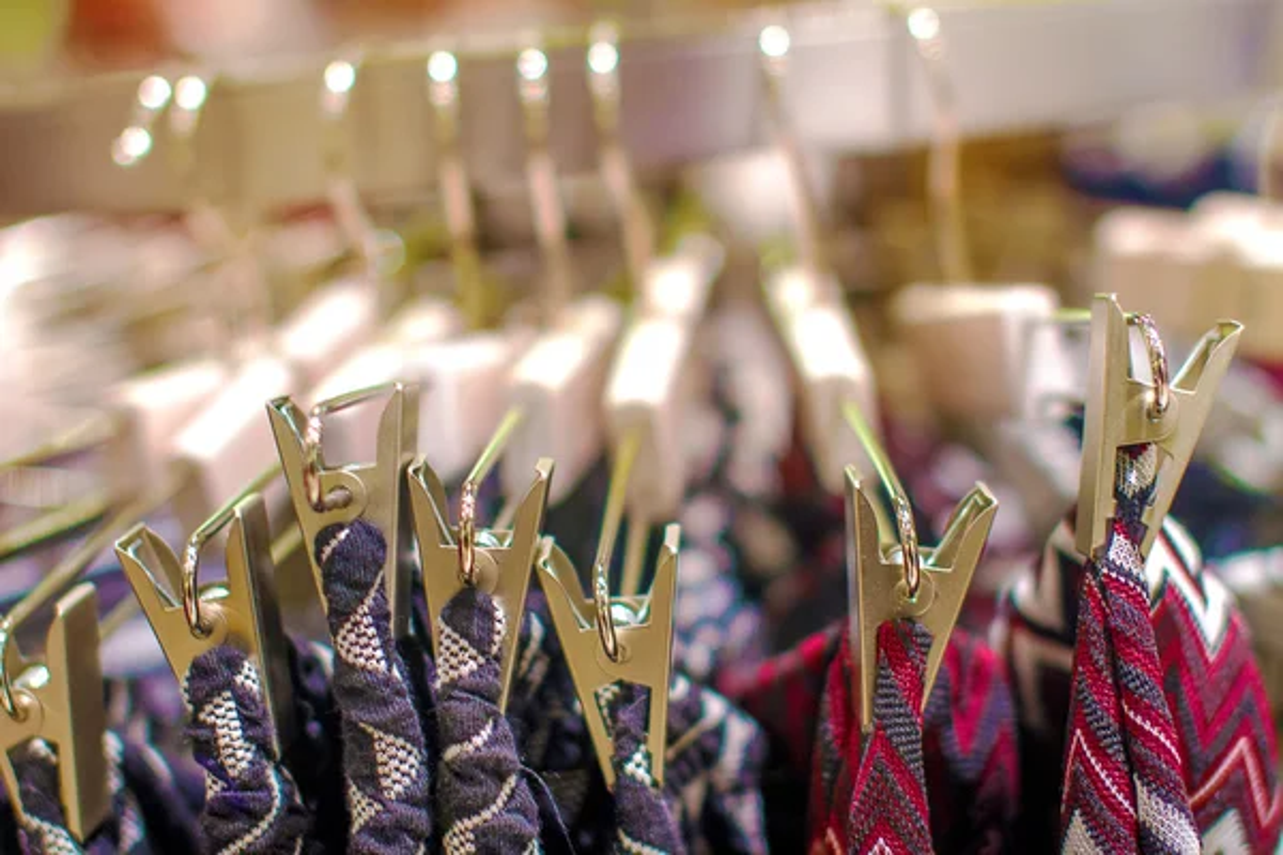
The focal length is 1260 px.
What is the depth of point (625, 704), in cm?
25.3
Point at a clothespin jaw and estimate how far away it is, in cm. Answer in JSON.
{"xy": [616, 644], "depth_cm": 24.5}
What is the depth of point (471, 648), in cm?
23.9
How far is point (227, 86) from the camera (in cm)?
36.3
